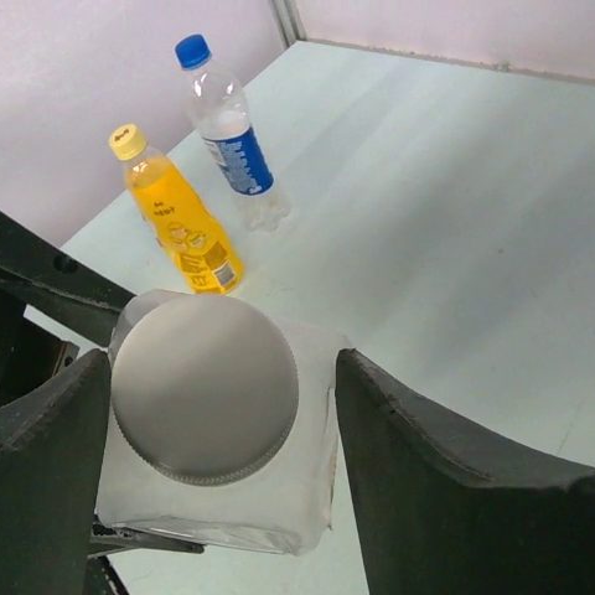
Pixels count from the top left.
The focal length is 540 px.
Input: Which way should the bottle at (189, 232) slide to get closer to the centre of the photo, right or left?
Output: right
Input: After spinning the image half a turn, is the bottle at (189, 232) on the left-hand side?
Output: no
